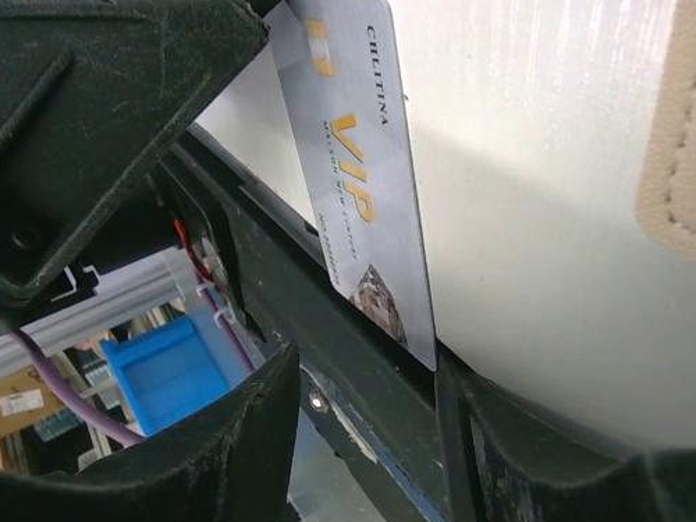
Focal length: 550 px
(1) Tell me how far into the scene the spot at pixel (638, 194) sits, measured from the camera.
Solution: 6.1 centimetres
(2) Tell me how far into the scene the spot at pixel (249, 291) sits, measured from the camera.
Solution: 30.5 centimetres
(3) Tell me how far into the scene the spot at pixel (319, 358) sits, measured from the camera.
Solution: 23.6 centimetres
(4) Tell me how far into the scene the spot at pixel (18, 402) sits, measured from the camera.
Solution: 216.2 centimetres
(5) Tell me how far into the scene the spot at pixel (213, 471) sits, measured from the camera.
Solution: 7.7 centimetres
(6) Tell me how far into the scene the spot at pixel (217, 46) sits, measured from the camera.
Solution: 11.3 centimetres
